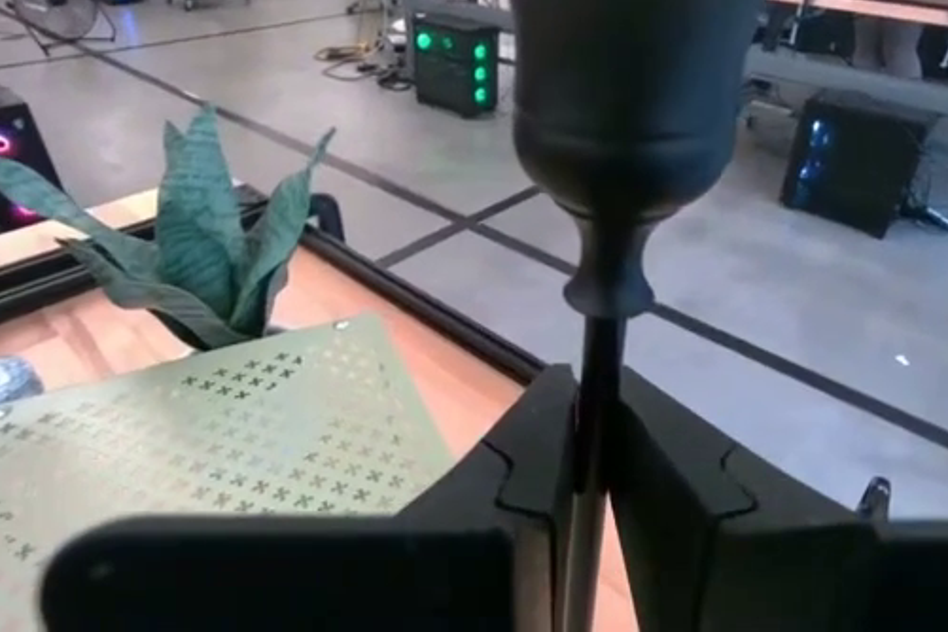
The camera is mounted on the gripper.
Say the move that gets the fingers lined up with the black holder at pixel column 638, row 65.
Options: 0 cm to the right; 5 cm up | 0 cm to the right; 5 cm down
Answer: 0 cm to the right; 5 cm up
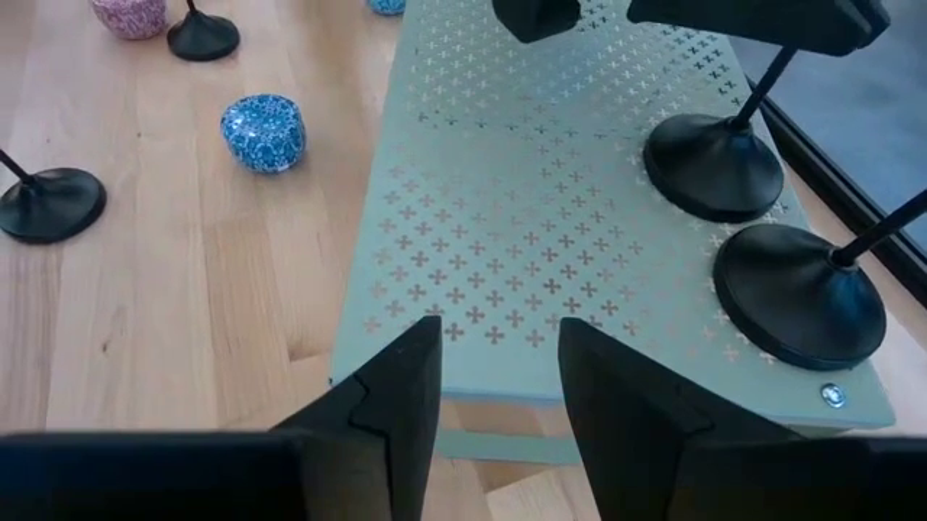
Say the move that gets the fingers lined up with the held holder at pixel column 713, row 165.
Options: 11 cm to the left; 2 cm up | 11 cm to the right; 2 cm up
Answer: 11 cm to the right; 2 cm up
